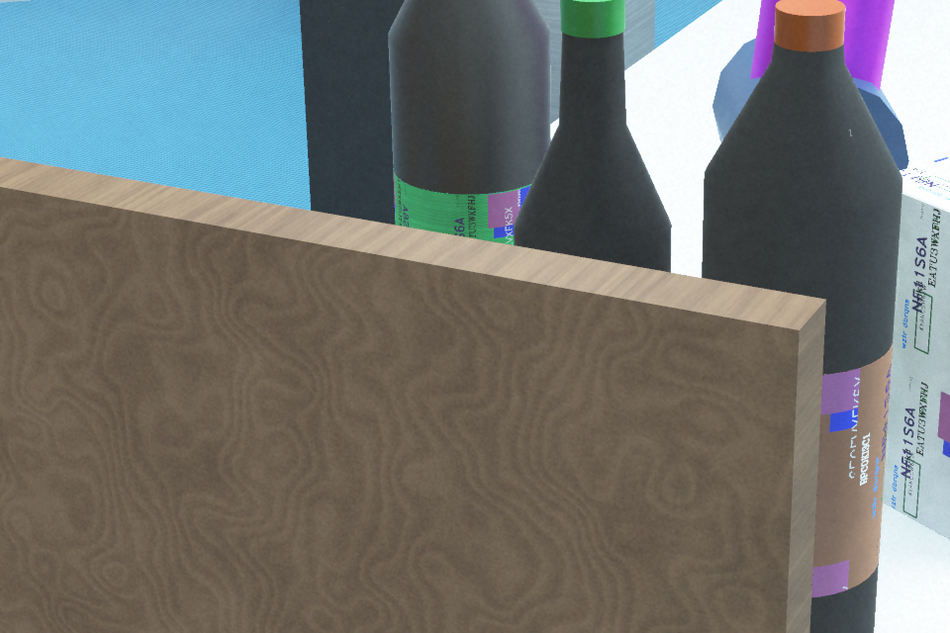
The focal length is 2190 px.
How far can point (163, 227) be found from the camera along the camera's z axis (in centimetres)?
59.9

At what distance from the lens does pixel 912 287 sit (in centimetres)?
111.6

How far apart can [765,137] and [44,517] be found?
407mm

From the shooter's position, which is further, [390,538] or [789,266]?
[789,266]

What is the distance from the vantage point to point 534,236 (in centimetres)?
103.4

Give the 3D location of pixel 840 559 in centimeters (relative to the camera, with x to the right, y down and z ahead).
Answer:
(16.9, 11.2, 101.5)

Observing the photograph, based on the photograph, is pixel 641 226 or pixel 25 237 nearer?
pixel 25 237

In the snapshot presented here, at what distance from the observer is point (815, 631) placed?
1027 mm

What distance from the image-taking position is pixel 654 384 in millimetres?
545

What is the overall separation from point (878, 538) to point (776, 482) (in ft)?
1.683

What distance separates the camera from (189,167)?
364.5cm

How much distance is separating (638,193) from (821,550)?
0.610 feet

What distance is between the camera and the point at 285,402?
602 mm

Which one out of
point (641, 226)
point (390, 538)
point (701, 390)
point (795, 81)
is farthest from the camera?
point (641, 226)

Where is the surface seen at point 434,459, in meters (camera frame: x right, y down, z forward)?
(-0.011, 0.038, 0.586)

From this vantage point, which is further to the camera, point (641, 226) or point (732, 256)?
point (641, 226)

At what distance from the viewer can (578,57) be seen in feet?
3.307

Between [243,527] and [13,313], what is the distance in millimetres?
92

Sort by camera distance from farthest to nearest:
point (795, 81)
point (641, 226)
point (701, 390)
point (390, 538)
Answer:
point (641, 226) → point (795, 81) → point (390, 538) → point (701, 390)

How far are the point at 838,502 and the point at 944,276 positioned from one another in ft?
0.515

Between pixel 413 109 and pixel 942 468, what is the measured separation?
13.24 inches

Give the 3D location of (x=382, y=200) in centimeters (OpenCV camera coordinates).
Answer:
(-11.1, -13.9, 261.9)

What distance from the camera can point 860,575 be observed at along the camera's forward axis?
3.368 feet
